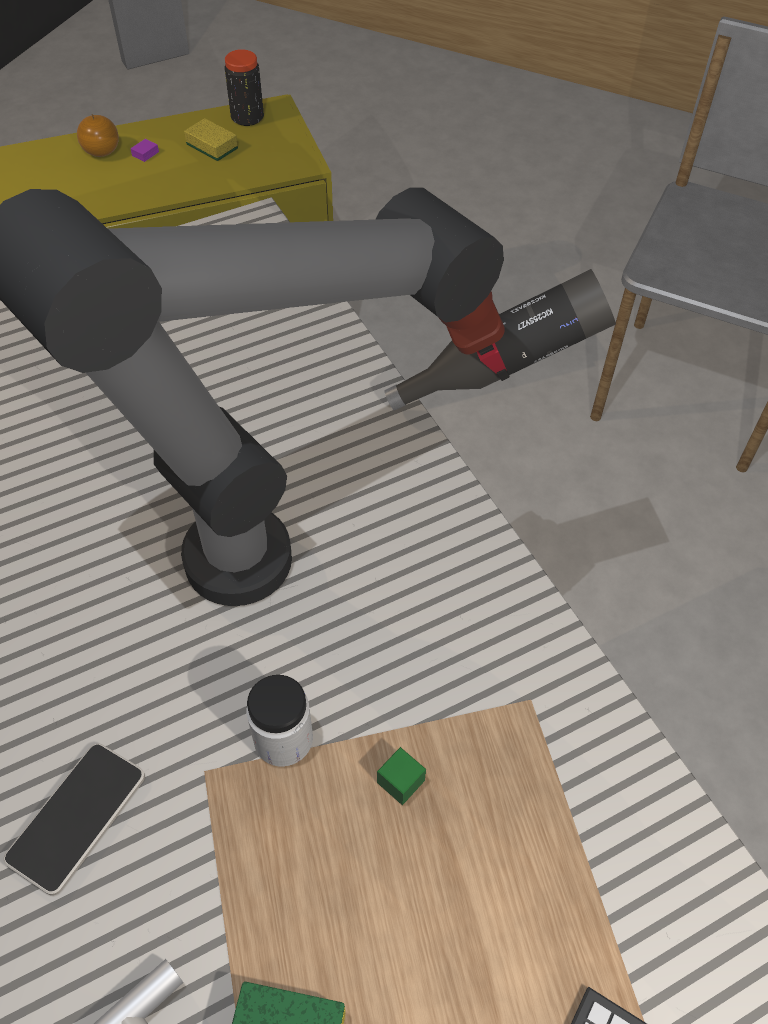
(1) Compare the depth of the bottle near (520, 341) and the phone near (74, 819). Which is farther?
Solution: bottle
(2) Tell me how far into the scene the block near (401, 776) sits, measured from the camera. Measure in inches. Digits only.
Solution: 38.0
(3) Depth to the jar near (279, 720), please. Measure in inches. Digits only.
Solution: 36.6
